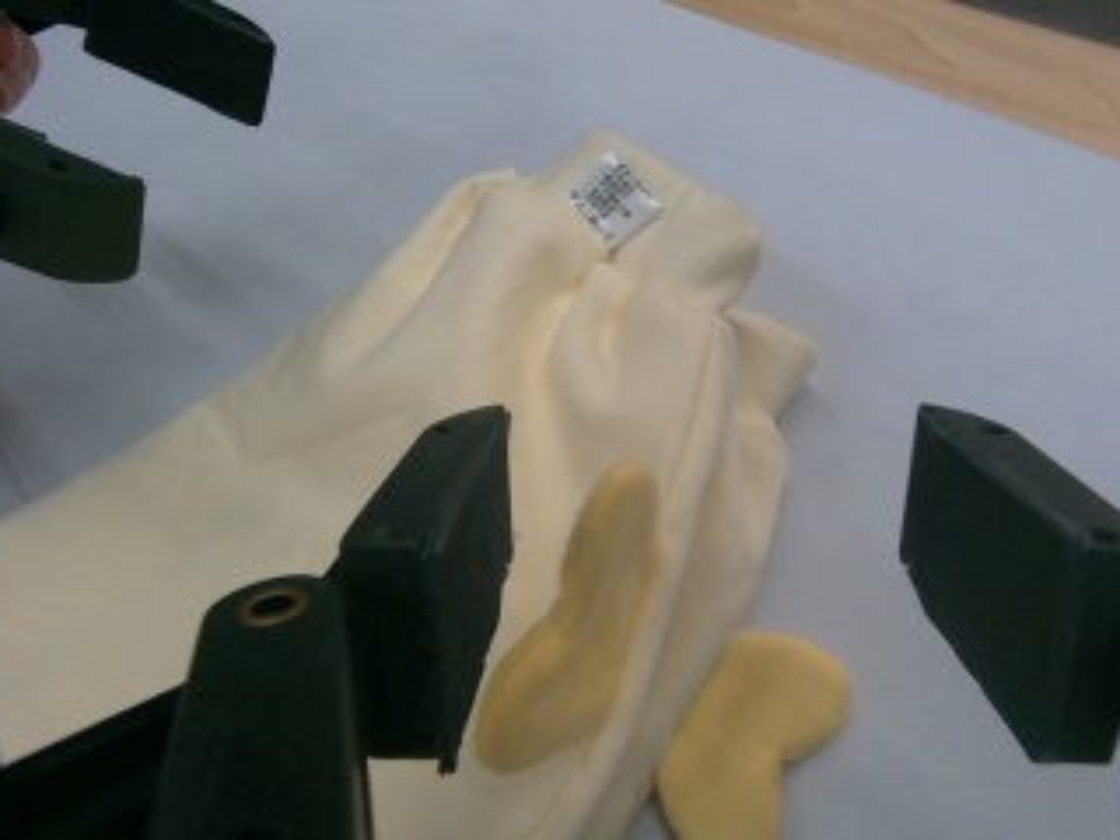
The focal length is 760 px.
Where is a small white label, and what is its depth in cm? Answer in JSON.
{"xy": [610, 201], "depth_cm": 17.4}
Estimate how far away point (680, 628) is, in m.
0.150
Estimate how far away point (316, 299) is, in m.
0.245
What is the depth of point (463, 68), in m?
0.319
